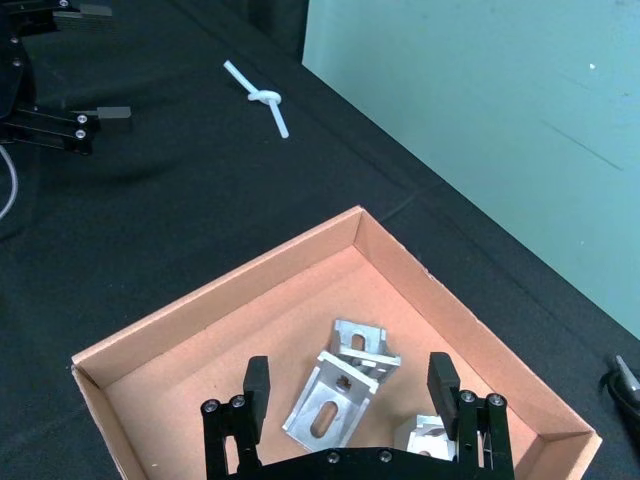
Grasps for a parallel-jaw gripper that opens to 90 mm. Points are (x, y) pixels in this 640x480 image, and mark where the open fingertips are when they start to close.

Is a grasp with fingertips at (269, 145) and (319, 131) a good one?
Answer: No

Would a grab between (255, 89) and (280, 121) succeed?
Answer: No

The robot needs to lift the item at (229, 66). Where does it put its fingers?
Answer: [[236, 110], [286, 93]]

